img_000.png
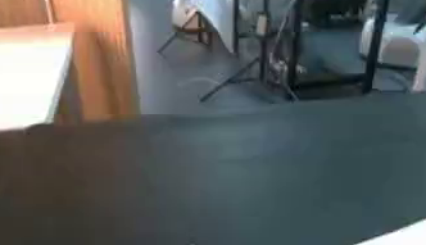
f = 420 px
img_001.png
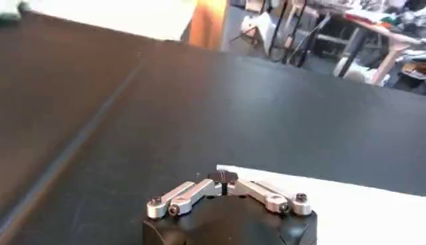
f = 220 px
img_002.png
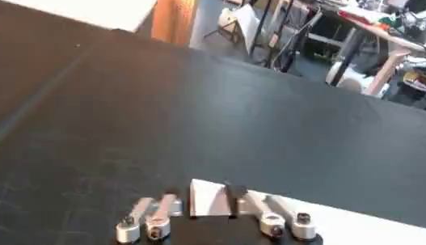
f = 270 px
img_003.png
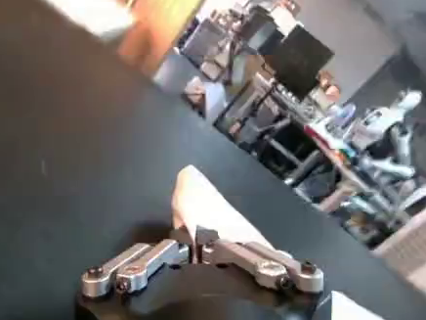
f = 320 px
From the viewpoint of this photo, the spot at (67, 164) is 0.244 metres away.
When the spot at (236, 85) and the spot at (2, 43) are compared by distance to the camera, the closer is the spot at (2, 43).
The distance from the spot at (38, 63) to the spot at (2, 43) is 0.038 metres.
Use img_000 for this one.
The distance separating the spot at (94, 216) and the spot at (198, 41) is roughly 3.337 metres.
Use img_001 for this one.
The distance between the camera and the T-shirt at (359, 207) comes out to 0.234 metres.
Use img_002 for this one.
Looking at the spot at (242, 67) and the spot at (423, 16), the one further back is the spot at (423, 16).
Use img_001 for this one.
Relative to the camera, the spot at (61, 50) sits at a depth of 0.393 metres.
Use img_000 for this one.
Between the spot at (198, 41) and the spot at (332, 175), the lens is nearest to the spot at (332, 175).
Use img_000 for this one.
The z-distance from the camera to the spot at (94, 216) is 0.393 metres.
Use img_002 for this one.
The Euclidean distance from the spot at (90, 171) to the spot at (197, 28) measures 3.618 metres.
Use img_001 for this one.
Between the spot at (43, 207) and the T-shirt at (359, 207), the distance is 0.302 metres.
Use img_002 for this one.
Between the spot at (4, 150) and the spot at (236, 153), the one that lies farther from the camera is the spot at (236, 153).
